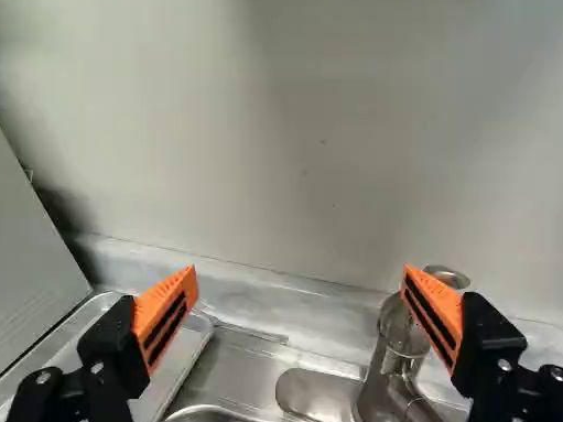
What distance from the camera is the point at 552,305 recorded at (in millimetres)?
285

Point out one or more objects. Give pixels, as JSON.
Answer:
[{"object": "lever", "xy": [446, 274]}]

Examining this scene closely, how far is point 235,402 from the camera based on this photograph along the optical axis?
0.337 m

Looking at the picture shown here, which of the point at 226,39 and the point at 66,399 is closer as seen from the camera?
the point at 66,399

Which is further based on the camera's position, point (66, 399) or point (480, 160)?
point (480, 160)

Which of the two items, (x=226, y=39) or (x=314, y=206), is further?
(x=314, y=206)

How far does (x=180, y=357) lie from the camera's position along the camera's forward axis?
386 millimetres

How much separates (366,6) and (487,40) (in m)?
0.099

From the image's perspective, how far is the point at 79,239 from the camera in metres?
0.493

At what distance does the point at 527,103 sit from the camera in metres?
0.203

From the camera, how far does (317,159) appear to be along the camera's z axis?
0.289 meters

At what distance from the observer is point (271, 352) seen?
1.271ft

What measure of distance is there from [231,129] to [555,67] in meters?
0.295

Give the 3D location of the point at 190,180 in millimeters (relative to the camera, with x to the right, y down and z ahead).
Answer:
(-123, -41, 362)

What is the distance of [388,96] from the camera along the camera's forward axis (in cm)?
23.6

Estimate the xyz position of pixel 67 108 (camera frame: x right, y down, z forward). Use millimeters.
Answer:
(-286, -137, 365)

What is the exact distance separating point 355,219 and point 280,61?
0.189 m

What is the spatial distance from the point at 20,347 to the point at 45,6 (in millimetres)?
435
